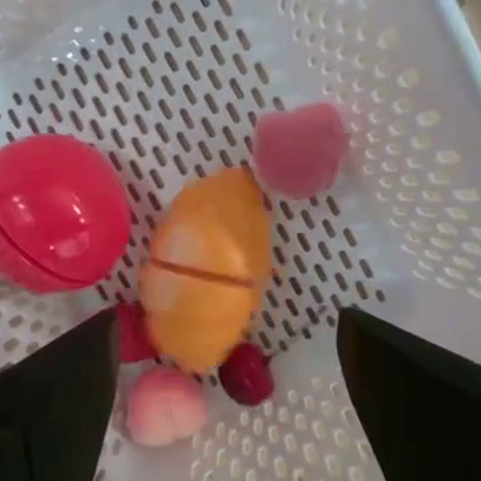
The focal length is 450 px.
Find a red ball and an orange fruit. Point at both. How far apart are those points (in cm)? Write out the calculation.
Red ball: at (42, 212), depth ≈ 13.3 cm
Orange fruit: at (207, 270), depth ≈ 14.8 cm
Offset across the image ≈ 5.2 cm
Depth offset = 14.8 - 13.3 = 1.5 cm
Straight-line distance = √(offset across the image² + depth offset²) = √(5.2² + 1.5²) = 5.4 cm
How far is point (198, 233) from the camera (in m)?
0.147
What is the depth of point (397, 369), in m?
0.080
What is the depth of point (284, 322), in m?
0.185
